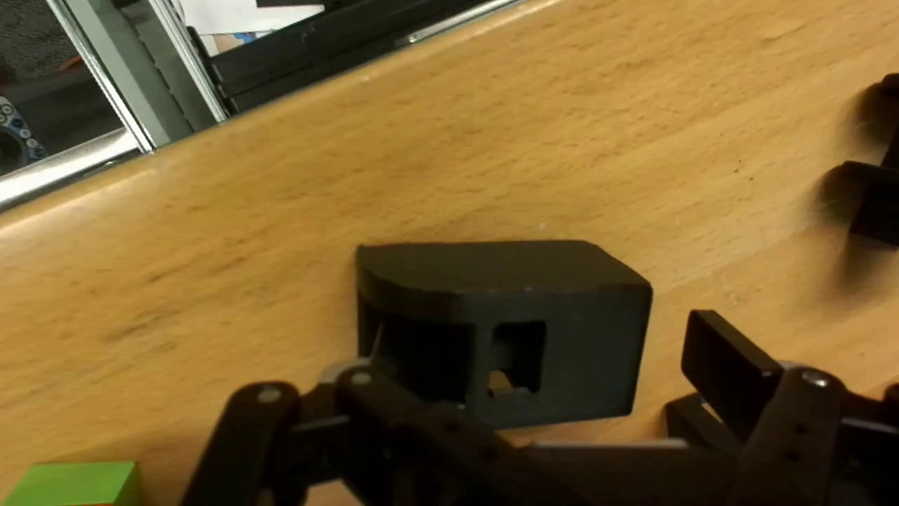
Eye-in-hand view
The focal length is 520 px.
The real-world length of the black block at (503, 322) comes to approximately 0.086 meters.
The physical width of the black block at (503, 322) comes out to 0.058 meters.
